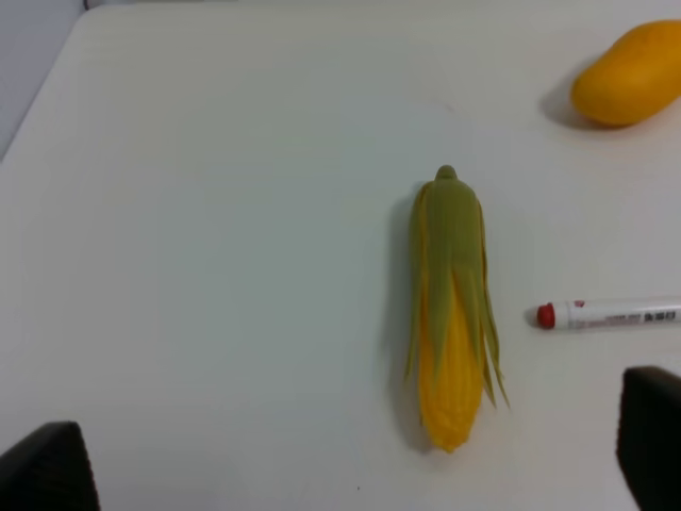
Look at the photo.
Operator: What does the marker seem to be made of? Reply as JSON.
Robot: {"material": "plastic"}
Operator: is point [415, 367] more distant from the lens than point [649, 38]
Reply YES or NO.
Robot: NO
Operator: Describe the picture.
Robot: A toy-like ear of corn in its husk lies on a white surface, with a white and red marker and a yellow-orange fruit-like object to its right and dark gripper tips at the lower edges.
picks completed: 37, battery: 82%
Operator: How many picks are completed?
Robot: 37 picks are completed.
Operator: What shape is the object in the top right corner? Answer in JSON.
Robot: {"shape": "rounded oval"}
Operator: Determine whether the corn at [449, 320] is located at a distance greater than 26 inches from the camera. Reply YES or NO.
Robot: NO
